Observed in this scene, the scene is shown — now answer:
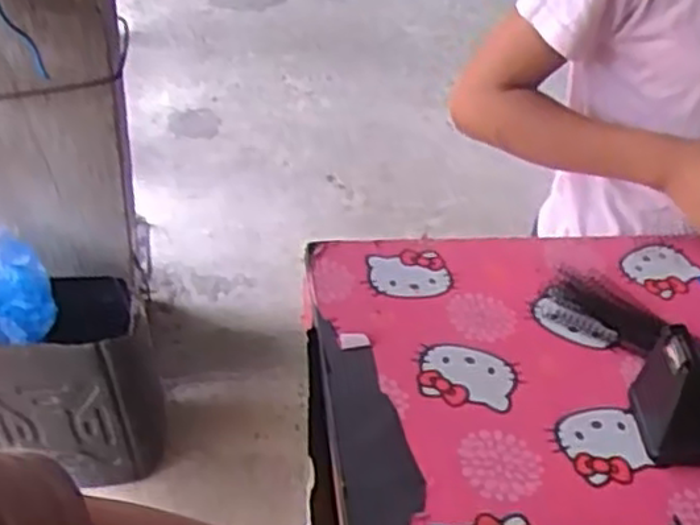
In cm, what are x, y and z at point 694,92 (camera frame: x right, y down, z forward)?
(35.1, -17.3, 88.2)

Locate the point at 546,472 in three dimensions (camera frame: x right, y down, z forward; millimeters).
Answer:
(151, 162, 667)

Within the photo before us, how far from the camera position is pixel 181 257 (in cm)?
248.6

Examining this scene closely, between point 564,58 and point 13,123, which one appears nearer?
point 564,58

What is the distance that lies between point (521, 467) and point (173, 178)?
213.1 cm

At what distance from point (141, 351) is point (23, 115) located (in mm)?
489

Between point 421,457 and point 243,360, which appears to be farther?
point 243,360

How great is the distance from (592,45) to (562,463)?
1.431 feet

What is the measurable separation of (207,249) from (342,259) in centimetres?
165.5

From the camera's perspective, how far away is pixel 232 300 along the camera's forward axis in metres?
2.311

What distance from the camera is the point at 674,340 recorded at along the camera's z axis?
0.653 m

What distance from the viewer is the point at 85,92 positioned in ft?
5.128

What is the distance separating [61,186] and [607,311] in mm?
1140

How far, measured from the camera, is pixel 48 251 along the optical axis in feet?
5.670

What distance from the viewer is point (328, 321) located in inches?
31.29

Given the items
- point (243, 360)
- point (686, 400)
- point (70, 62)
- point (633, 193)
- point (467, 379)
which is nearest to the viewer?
point (686, 400)

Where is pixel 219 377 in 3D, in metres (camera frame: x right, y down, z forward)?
(-0.303, 0.268, 2.033)

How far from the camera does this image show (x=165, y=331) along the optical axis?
2.172 meters

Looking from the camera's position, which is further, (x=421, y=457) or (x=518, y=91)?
(x=518, y=91)

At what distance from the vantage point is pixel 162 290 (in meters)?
2.301

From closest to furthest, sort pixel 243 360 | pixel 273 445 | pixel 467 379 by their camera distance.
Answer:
1. pixel 467 379
2. pixel 273 445
3. pixel 243 360

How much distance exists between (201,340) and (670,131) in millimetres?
1486

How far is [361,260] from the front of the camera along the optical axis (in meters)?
0.866
